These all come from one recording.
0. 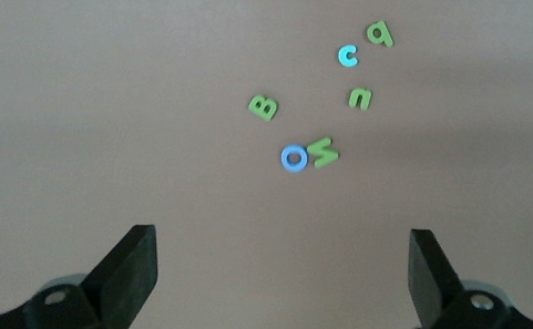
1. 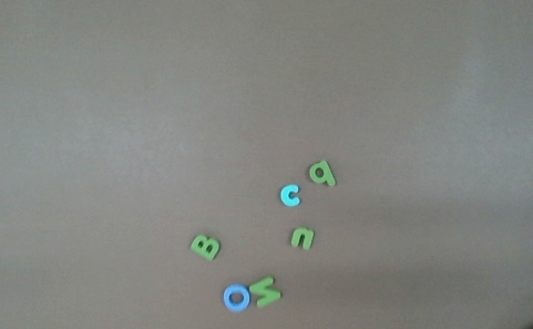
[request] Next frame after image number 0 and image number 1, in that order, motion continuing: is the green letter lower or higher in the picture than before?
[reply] lower
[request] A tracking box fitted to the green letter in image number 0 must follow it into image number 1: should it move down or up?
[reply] down
